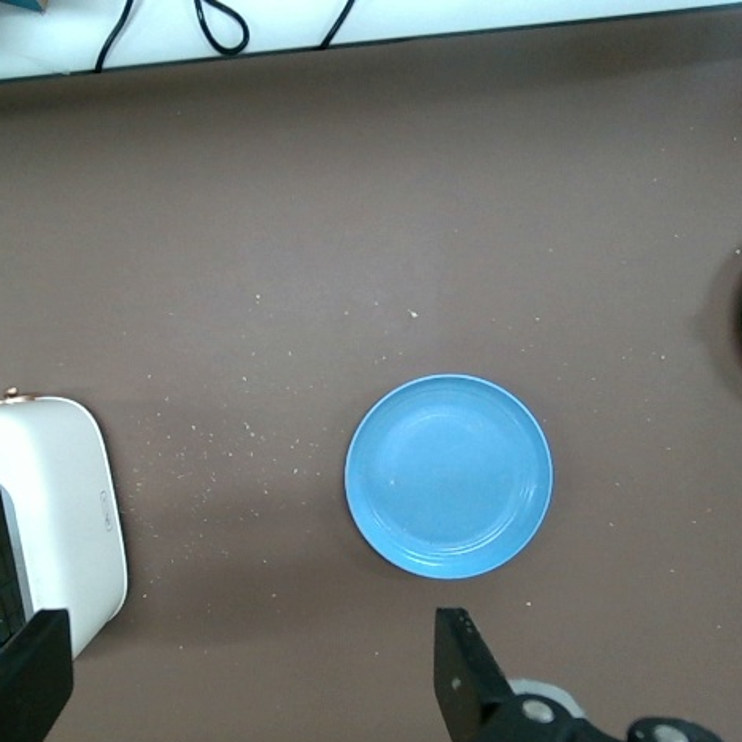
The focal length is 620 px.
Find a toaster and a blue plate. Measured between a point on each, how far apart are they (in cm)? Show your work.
Toaster: at (15, 467), depth ~ 45.8 cm
Blue plate: at (450, 469), depth ~ 60.5 cm
Difference across the image ~ 36.2 cm
Depth difference = 60.5 - 45.8 = 14.7 cm
Total distance = sqrt(difference across the image**2 + depth difference**2) = sqrt(36.2**2 + 14.7**2) = 39.1 cm
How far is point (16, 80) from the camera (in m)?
0.612
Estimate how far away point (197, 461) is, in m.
0.618
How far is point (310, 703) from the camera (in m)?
0.621
